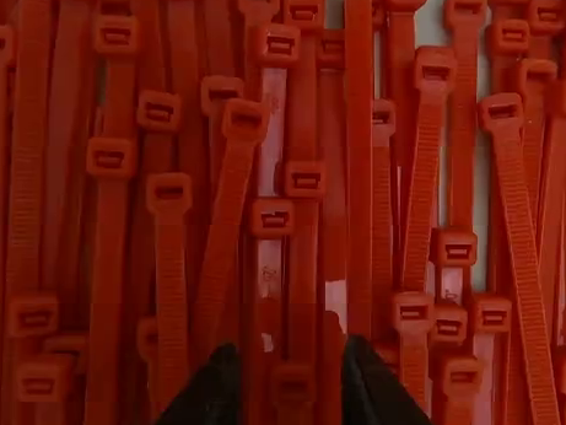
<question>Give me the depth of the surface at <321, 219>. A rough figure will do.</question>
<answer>Around 11 cm.</answer>
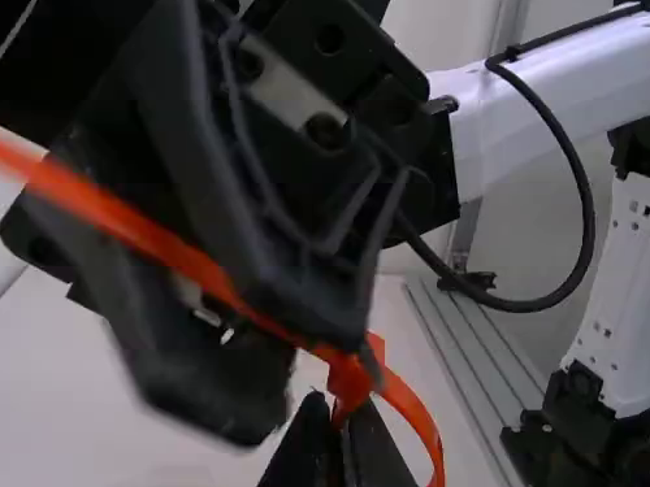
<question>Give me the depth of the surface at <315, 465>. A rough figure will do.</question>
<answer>Around 7 cm.</answer>
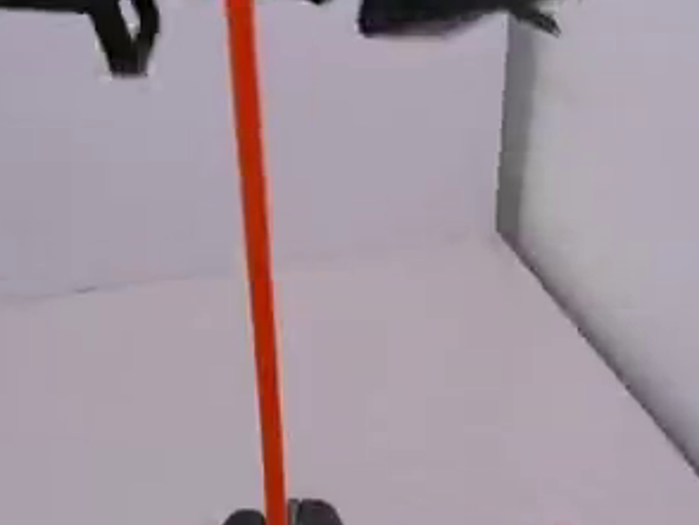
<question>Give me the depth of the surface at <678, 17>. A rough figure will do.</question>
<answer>Around 68 cm.</answer>
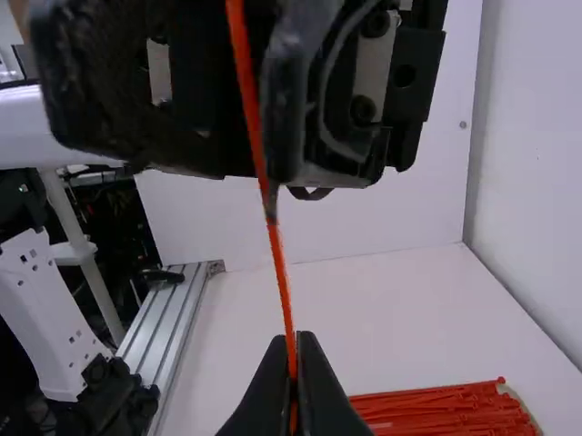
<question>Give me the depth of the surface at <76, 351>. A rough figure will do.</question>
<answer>Around 39 cm.</answer>
